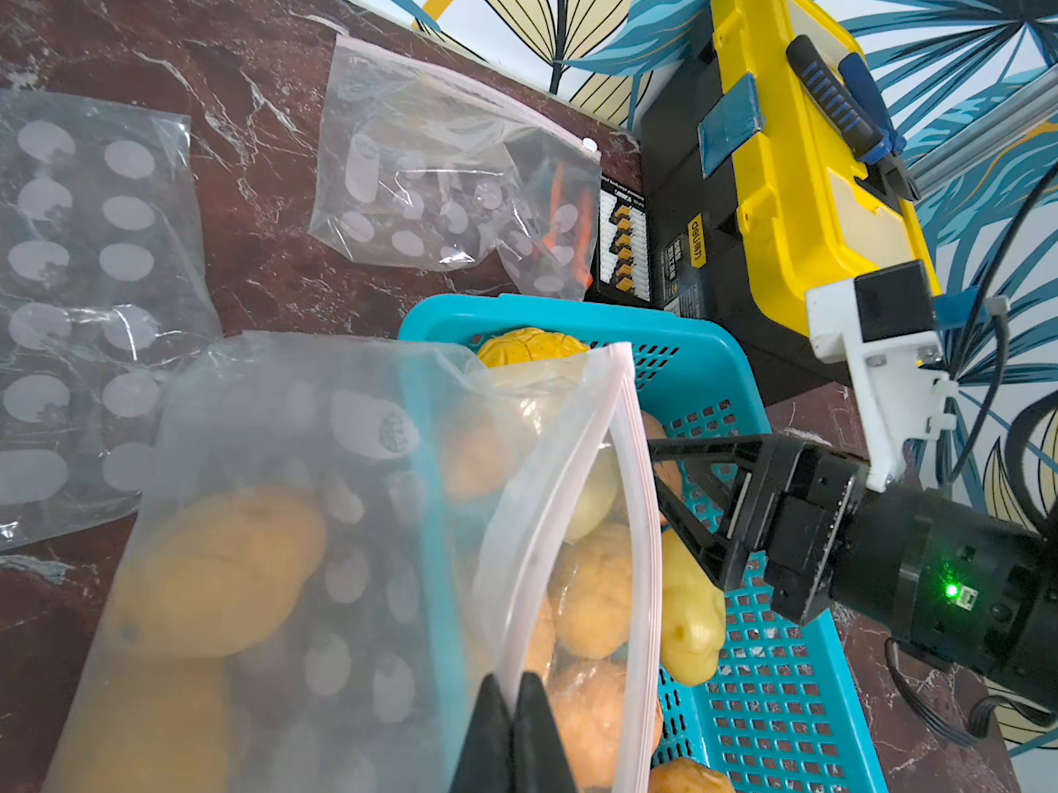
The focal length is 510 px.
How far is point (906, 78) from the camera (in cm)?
60.5
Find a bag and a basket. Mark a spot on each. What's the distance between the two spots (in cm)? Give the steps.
Bag: pixel (448, 175), depth ~ 44.0 cm
Basket: pixel (771, 723), depth ~ 33.3 cm
Difference across the image ~ 44.2 cm
Depth difference = 44.0 - 33.3 = 10.7 cm
Total distance = sqrt(difference across the image**2 + depth difference**2) = sqrt(44.2**2 + 10.7**2) = 45.5 cm
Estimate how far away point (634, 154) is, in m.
0.593
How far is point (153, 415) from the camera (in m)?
0.283
